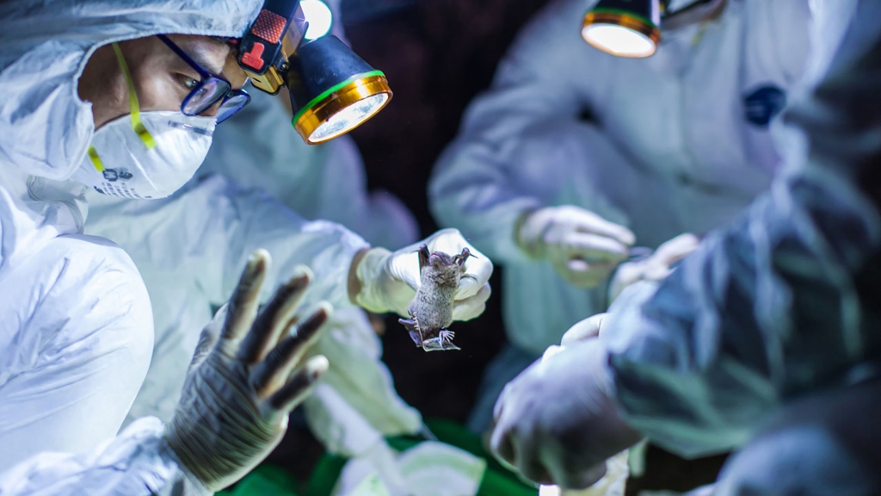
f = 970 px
is the latex glove seen at x=245, y=381 thinner than 20 centimetres across
Return a boolean.
true
Work out how long the headlamp lens seen at x=349, y=118 is. No need to be exact. Don't use digits.
eight centimetres
Planning a pinch grasp: is the face mask seen at x=144, y=151 narrower than the 6.2 centimetres finger gap? Return a boolean.
false
Camera-wise, the latex glove seen at x=245, y=381 or the headlamp lens seen at x=349, y=118, which is closer?
the latex glove
how far is it the latex glove seen at x=245, y=381 to the headlamp lens seen at x=349, y=118
No need to be exact. Don't use digits.
twenty-seven centimetres
